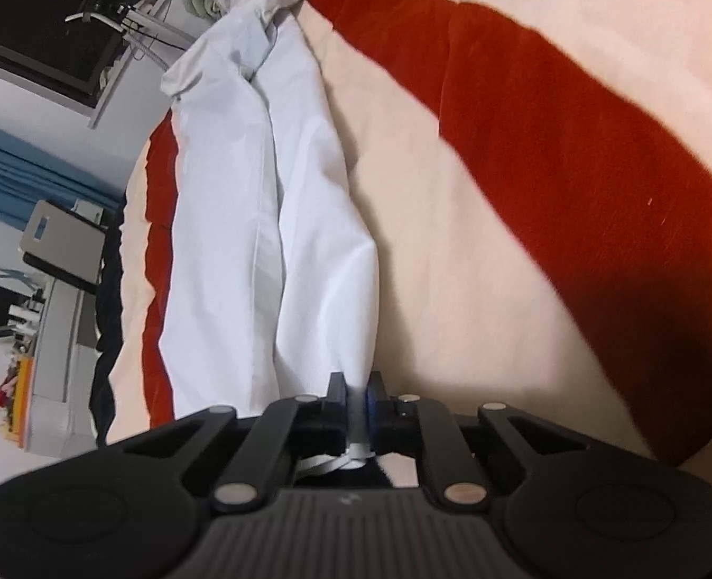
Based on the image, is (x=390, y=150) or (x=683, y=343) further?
(x=390, y=150)

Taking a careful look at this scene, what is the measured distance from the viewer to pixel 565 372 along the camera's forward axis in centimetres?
13.4

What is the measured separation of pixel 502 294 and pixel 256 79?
1.273 feet

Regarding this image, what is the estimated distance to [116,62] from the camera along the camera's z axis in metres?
1.378

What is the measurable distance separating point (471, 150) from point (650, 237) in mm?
99

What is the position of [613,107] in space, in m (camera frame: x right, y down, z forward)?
(0.115, -0.081, 0.134)

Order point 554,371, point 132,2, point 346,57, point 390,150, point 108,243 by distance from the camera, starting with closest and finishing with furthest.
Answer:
point 554,371 < point 390,150 < point 346,57 < point 108,243 < point 132,2

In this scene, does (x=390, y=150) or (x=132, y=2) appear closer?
(x=390, y=150)

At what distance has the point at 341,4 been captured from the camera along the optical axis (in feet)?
1.134

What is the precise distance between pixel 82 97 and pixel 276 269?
6.574 ft

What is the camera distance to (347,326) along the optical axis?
15.8 centimetres

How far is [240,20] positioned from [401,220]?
48.4 centimetres

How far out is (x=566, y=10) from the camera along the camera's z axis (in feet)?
0.528

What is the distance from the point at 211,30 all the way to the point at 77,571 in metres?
0.656

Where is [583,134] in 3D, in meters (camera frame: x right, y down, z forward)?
(0.100, -0.068, 0.142)

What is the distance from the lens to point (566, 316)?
13.8 cm

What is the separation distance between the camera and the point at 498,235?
0.541 feet

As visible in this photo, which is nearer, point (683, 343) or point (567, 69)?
point (683, 343)

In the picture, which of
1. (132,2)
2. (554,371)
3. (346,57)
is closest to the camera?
(554,371)

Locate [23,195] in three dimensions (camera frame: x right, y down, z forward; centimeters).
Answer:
(-172.3, -48.9, 144.5)

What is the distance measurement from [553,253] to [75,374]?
4.838ft

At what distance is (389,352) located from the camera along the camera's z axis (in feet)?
0.616

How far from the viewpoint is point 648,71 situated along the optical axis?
0.122 metres
